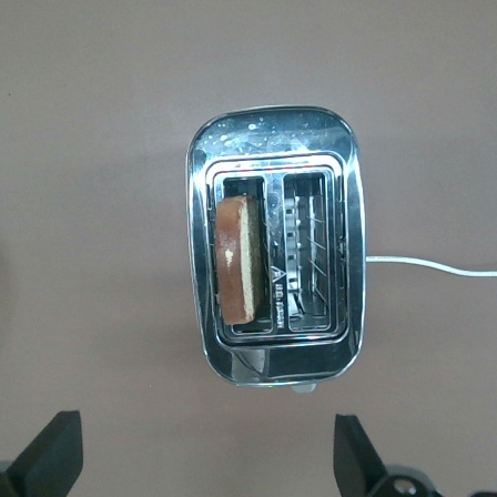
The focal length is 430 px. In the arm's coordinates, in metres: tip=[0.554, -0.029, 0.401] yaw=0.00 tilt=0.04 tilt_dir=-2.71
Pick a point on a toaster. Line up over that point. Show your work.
Toaster: pixel (276, 204)
Where the gripper would land: (233, 312)
Gap right in the image ≈ 0.038 m
Gap up in the image ≈ 0.086 m
Image right, in the arm's axes = (cos(yaw), sin(yaw)) = (cos(0.00), sin(0.00)) = (1.000, 0.000)
Image up, in the arm's axes = (-sin(yaw), cos(yaw)) = (0.000, 1.000)
Move = gap right × image right + gap up × image up = 0.038 × (1.000, 0.000) + 0.086 × (0.000, 1.000) = (0.038, 0.086) m
Target = tip + move = (0.554, -0.029) + (0.038, 0.086) = (0.592, 0.057) m
Distance to move = √(0.038² + 0.086²) = 0.094 m
Already lined up (within 0.02 m)? 0.094 ≥ 0.02, so no
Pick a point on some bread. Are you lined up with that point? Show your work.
Bread: pixel (236, 233)
Where the gripper would land: (233, 312)
Gap right in the image ≈ 0.004 m
Gap up in the image ≈ 0.064 m
Image right, in the arm's axes = (cos(yaw), sin(yaw)) = (cos(0.00), sin(0.00)) = (1.000, 0.000)
Image up, in the arm's axes = (-sin(yaw), cos(yaw)) = (0.000, 1.000)
Move = gap right × image right + gap up × image up = 0.004 × (1.000, 0.000) + 0.064 × (0.000, 1.000) = (0.004, 0.064) m
Target = tip + move = (0.554, -0.029) + (0.004, 0.064) = (0.558, 0.035) m
Distance to move = √(0.004² + 0.064²) = 0.064 m
Lined up (within 0.02 m)? 0.064 ≥ 0.02, so no
